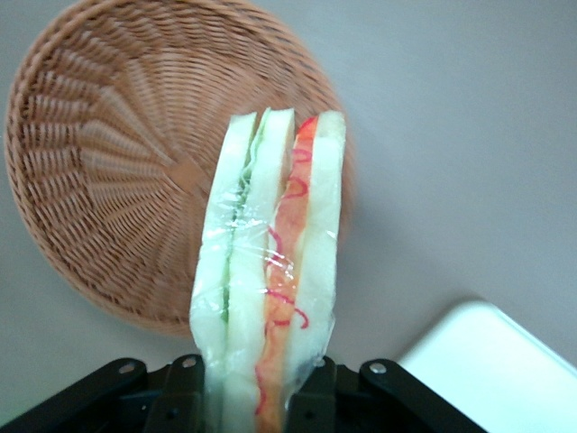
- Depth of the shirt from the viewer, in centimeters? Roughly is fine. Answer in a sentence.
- I can't tell, because I don't see any shirt.
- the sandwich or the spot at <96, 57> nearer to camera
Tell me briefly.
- Should be the sandwich.
